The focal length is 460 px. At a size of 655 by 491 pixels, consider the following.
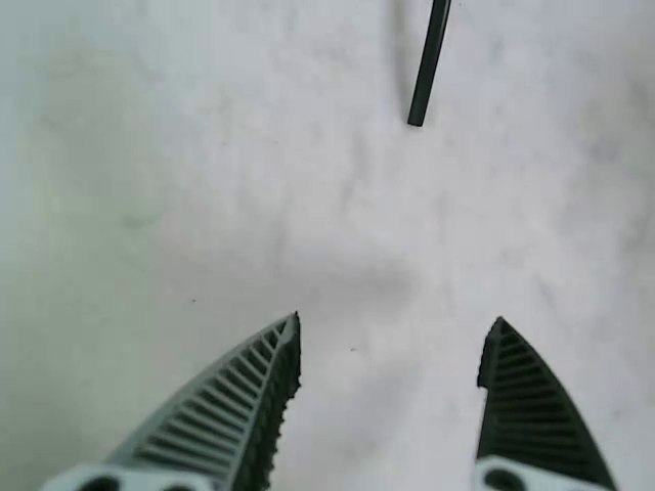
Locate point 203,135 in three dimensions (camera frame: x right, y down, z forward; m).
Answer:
(-0.043, -0.038, 0.160)

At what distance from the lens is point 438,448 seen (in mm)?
150

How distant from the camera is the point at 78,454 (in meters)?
0.167

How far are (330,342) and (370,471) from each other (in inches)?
1.74

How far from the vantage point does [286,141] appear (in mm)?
156

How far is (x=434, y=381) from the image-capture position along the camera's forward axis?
0.493ft

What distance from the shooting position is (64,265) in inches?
6.56

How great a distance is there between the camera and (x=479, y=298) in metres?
0.148

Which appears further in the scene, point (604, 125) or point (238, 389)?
point (604, 125)

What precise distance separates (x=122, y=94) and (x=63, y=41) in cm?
3.0

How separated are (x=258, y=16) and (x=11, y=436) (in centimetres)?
17.5

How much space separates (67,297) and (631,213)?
0.191 metres

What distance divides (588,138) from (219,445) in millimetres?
136

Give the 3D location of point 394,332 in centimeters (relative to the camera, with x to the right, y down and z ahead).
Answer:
(2.2, 2.9, 15.2)

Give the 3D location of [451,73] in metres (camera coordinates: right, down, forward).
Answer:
(0.040, -0.055, 0.149)

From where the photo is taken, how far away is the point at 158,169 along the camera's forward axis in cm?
16.2

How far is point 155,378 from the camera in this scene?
0.533ft

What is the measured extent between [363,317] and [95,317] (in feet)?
0.313

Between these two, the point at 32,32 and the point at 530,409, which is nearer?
the point at 530,409

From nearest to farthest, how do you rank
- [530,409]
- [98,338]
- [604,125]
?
[530,409] < [604,125] < [98,338]

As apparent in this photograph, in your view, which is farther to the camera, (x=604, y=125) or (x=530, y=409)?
(x=604, y=125)

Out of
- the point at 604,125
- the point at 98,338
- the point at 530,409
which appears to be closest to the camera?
the point at 530,409

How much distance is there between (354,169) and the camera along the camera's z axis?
0.153m
